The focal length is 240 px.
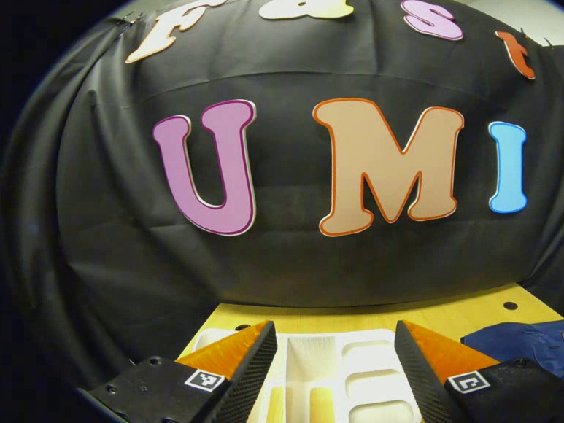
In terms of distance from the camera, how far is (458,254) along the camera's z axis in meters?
0.473

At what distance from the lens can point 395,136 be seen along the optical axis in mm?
395

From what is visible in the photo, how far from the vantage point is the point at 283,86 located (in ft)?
1.374

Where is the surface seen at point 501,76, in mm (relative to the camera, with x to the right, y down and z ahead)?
(497, -409, 280)

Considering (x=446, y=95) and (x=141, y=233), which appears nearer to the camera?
(x=446, y=95)

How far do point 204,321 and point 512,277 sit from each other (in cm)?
103.3

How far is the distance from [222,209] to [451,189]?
20.06 inches

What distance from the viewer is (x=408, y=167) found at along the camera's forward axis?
40.5 cm

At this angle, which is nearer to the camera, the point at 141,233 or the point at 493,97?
the point at 493,97

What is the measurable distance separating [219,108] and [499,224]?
749mm

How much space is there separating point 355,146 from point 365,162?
4.0cm

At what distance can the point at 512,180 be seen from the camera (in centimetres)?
35.0

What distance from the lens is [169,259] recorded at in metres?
0.585

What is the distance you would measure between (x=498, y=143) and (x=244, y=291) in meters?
0.784

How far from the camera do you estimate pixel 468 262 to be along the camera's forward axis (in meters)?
0.473

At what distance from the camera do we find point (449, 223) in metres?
0.445

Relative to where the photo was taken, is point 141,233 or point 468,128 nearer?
point 468,128

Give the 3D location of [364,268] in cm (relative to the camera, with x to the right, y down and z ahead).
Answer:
(19.3, 15.4, 51.5)

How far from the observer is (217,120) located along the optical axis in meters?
0.443

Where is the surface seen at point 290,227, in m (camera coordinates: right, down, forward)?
(0.018, 0.039, 0.494)

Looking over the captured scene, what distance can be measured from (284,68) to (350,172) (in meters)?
0.295
